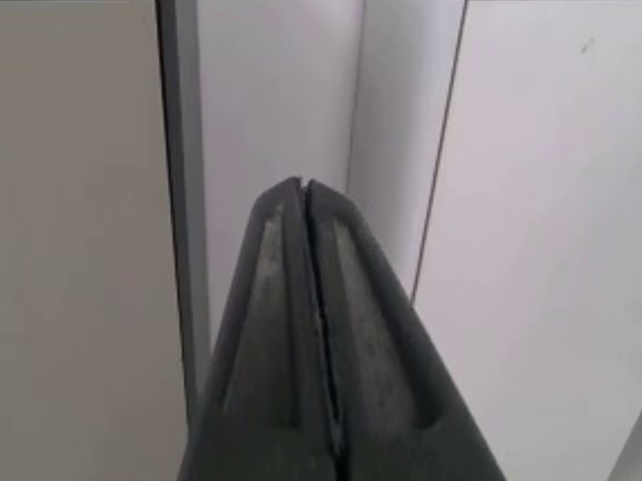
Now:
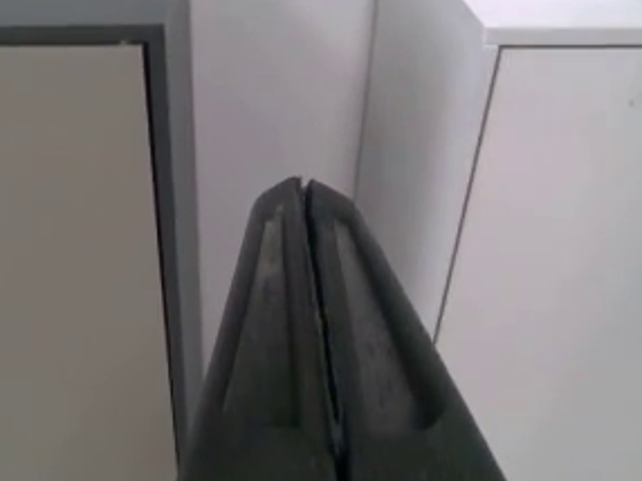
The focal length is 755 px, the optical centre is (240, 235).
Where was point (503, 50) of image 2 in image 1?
[469, 1]
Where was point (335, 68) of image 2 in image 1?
[330, 38]
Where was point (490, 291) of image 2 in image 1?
[467, 226]
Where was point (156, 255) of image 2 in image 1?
[167, 192]
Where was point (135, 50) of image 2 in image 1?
[149, 2]
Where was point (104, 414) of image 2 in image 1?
[120, 346]
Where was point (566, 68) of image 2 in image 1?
[526, 18]
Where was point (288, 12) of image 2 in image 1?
out of view
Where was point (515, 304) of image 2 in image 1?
[489, 239]
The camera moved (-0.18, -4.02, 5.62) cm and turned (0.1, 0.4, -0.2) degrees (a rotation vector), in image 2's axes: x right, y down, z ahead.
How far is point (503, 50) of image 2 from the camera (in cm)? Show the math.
Same point in image 1: (469, 1)
Lens distortion: small
Without the rotation = (469, 1) rotated by (-0.1, -0.4, 0.2) degrees = (464, 4)
Parallax in y = 4 - 50 = -46 px
Pixels from centre = 4 - 235 = -231 px
Depth = (focal length · move down - pixels from centre · move ahead) / parallax = (755 · (-4.02) - (-231) · 5.62) / (-46) = (-3035.1 - (-1298.22)) / (-46) = -1736.88 / (-46) = 37.8 cm
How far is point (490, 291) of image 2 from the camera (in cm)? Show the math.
Same point in image 1: (467, 226)
Lens distortion: small
Without the rotation = (467, 226) rotated by (-0.1, -0.4, 0.2) degrees = (461, 228)
Parallax in y = 228 - 291 = -63 px
Pixels from centre = 228 - 235 = -7 px
Depth = (focal length · move down - pixels from centre · move ahead) / parallax = (755 · (-4.02) - (-7) · 5.62) / (-63) = (-3035.1 - (-39.34)) / (-63) = -2995.76 / (-63) = 47.6 cm
